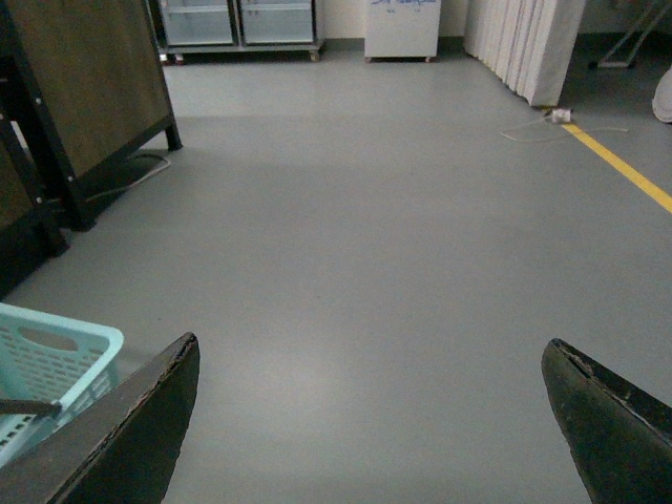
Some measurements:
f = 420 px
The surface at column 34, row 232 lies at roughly 42in from the camera.
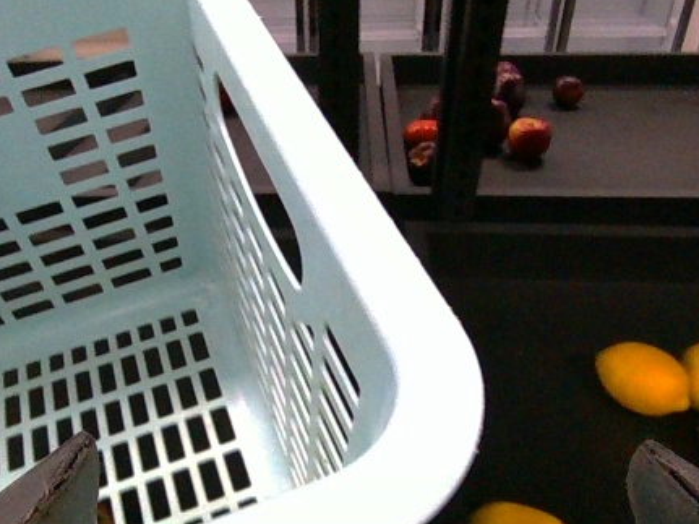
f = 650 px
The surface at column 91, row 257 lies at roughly 14in from the camera.
